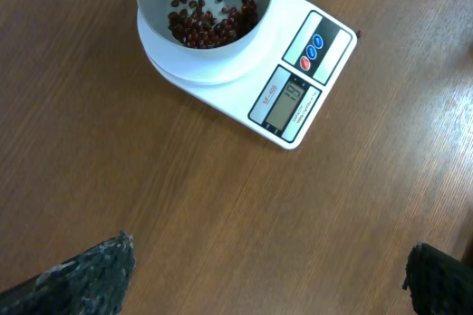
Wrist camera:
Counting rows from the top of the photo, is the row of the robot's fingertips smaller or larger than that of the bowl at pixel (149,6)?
The row number is larger for the robot's fingertips.
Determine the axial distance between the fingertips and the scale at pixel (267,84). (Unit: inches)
That'd be 9.5 in.
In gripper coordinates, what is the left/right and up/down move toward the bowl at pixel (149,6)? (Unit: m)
It's 0.114 m to the left and 0.075 m up.
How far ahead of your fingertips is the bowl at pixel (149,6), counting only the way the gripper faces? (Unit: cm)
22.5 cm ahead.
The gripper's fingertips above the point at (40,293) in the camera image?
Yes.
